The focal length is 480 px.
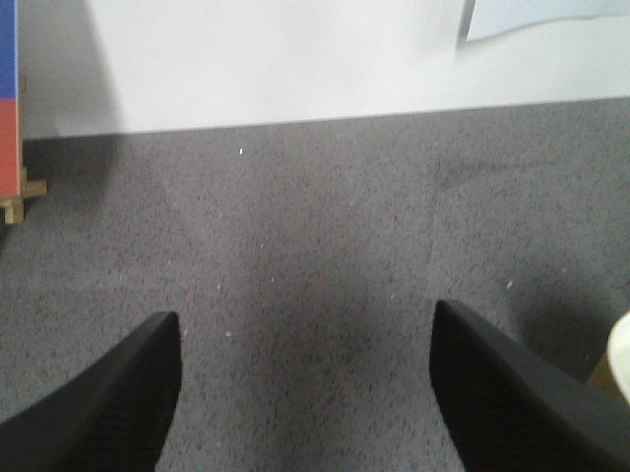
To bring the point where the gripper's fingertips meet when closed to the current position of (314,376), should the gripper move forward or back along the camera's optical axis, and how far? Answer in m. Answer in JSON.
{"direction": "forward", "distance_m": 0.289}

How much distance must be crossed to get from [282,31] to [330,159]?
15.6cm

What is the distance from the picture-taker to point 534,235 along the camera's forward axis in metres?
0.491

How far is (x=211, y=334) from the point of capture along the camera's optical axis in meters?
0.445

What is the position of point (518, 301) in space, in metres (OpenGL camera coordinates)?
(0.194, -0.078, -0.443)

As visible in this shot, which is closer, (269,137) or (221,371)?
(221,371)

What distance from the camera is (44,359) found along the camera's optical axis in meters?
0.442

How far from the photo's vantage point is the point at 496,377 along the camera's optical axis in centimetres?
8.5

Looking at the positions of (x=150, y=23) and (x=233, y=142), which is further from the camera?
(x=233, y=142)

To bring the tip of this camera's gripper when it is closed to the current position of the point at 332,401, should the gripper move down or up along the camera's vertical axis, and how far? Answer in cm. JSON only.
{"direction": "down", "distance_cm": 12.1}

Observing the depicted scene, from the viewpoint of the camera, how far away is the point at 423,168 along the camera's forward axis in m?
0.566

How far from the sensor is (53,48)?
0.558 metres

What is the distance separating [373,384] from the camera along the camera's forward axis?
0.401 metres

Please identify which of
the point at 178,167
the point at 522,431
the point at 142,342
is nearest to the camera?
the point at 522,431

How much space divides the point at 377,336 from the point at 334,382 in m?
0.056

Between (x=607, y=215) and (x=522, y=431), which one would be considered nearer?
(x=522, y=431)

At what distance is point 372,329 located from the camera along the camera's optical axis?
0.434 meters

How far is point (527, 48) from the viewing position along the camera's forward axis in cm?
56.7

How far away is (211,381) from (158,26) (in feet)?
1.252

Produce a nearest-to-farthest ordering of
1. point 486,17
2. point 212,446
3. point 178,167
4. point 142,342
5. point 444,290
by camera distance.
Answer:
point 142,342 → point 212,446 → point 444,290 → point 486,17 → point 178,167

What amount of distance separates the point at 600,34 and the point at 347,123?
0.990 ft

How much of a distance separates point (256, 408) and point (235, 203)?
236mm

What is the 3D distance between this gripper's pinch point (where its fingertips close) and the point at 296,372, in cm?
31.0

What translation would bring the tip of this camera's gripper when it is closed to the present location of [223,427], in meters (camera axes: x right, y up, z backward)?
(-0.064, -0.139, -0.268)

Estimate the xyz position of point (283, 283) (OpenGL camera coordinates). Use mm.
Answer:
(-20, -67, -476)

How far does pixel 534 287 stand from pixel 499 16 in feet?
0.973

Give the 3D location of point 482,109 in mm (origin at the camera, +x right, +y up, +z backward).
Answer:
(229, 136, -628)
